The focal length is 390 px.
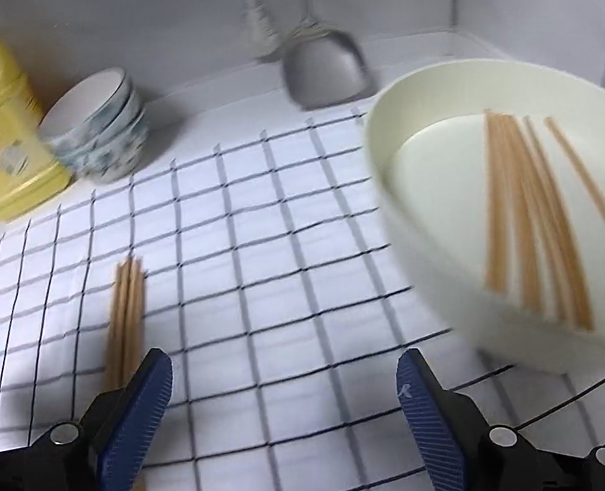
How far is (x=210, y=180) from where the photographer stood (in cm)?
35.6

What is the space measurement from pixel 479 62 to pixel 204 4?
303 mm

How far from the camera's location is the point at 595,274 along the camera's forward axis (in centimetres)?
21.2

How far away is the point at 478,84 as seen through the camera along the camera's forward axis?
320mm

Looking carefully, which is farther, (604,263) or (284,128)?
(284,128)

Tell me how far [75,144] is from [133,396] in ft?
1.110

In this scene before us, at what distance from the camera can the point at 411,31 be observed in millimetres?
467

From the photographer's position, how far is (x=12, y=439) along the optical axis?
0.213m

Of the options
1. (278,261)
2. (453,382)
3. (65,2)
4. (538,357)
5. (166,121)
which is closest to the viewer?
(538,357)

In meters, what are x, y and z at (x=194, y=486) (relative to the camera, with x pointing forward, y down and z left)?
(0.190, 0.141, 0.062)

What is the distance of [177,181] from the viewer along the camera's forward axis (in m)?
0.360

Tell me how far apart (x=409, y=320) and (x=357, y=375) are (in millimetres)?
50

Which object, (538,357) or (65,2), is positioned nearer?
(538,357)

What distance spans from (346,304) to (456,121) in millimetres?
209

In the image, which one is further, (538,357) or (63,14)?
(63,14)

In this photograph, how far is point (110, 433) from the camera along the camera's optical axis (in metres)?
0.071

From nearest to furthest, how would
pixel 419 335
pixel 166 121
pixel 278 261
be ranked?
pixel 419 335 → pixel 278 261 → pixel 166 121

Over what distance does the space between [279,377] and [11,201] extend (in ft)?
1.304

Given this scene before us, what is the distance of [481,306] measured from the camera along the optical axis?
0.557 ft

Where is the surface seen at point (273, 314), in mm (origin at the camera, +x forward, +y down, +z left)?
(262, 47, 19)

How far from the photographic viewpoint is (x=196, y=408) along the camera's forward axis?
22.3 centimetres

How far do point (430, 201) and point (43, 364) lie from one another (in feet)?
1.092

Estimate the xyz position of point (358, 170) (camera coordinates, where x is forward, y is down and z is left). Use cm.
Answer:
(34.2, -6.7, -5.0)
